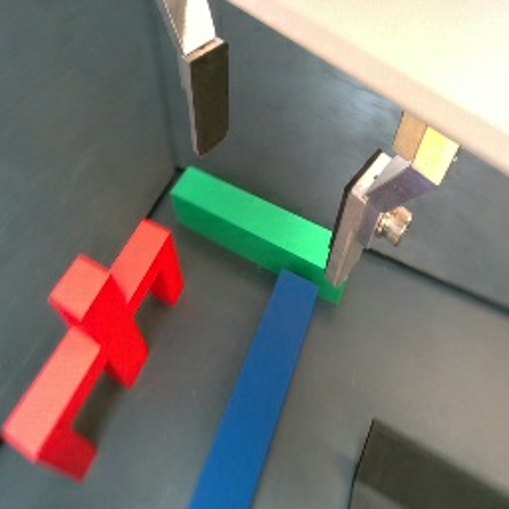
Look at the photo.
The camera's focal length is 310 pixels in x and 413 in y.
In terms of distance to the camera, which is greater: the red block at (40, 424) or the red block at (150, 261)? The red block at (150, 261)
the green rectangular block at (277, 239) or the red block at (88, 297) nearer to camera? The red block
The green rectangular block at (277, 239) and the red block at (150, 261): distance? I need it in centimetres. 12.3 centimeters
